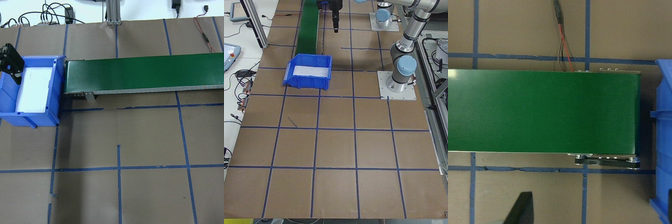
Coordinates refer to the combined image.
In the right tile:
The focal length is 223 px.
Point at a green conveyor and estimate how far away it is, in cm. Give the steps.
Location: (533, 110)
Endpoints: (534, 152), (535, 71)
Span in pixels = sqrt((535 - 534)^2 + (152 - 71)^2) = 81 px
Real span: about 14.7 cm
Distance from the camera = focal length * real span / span in pixels = 223 * 14.7 / 81 = 40.5 cm
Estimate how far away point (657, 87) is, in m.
0.486
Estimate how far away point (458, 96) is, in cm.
40.2
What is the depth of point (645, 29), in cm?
48.3
